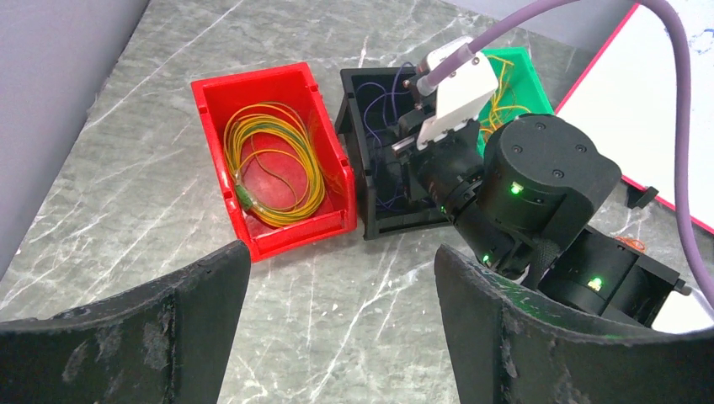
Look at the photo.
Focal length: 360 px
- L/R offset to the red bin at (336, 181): left by 0.6in
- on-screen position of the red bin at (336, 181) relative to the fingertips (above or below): above
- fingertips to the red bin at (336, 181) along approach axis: 7.0in
